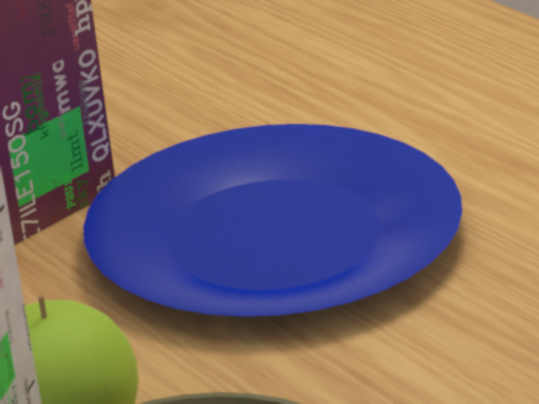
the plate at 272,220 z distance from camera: 36.4 inches
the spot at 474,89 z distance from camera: 41.2 inches
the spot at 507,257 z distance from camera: 34.7 inches
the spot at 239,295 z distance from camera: 33.6 inches
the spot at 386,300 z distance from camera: 33.8 inches
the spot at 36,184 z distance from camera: 36.5 inches
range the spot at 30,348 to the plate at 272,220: 9.7 inches
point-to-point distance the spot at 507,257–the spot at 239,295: 5.4 inches
